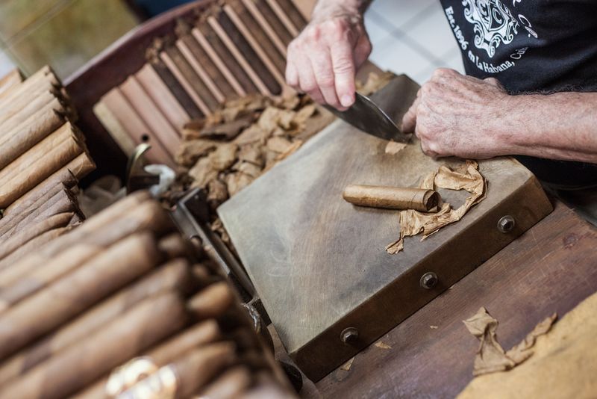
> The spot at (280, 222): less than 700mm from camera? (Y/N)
N.
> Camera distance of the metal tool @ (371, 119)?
Roughly 1083mm.
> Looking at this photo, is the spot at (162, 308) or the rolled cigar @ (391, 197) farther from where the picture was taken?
The rolled cigar @ (391, 197) is further away.
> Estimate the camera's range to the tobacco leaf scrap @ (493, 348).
That's 861mm.
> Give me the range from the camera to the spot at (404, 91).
I'd say 1125mm.
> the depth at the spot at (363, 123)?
Approximately 1105mm.
